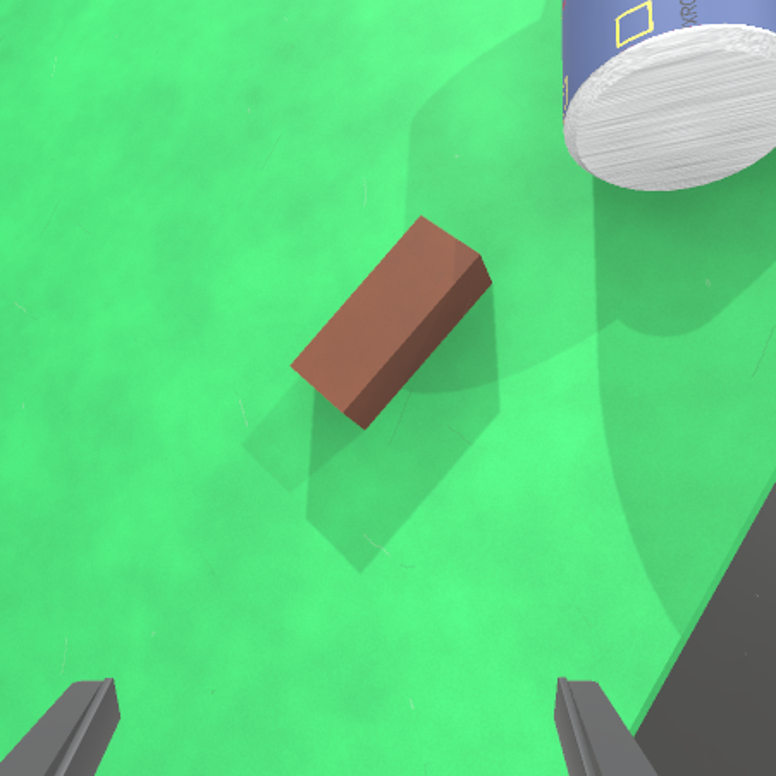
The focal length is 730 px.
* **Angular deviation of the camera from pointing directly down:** 28 deg
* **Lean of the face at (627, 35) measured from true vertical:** 65 deg
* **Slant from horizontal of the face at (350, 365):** 0 deg
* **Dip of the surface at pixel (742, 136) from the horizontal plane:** 90 deg
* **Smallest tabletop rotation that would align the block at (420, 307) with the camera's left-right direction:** 46 deg
